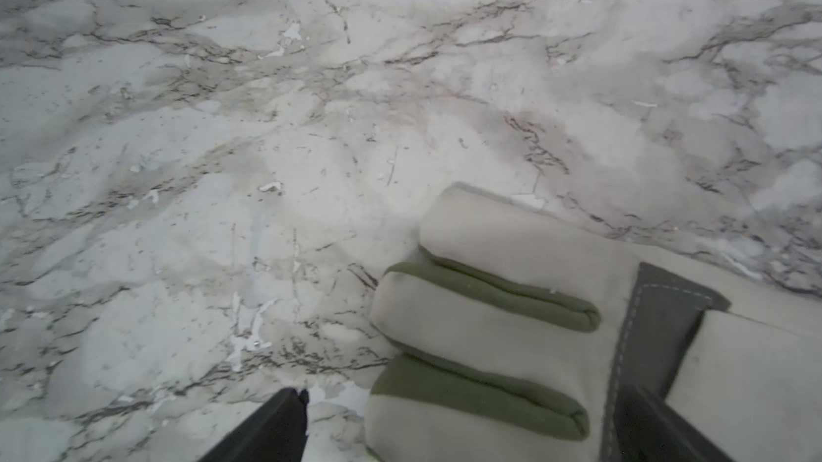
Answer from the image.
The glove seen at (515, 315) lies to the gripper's right.
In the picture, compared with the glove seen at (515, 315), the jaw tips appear lower.
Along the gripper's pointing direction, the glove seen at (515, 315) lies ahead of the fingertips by 4.0 centimeters.
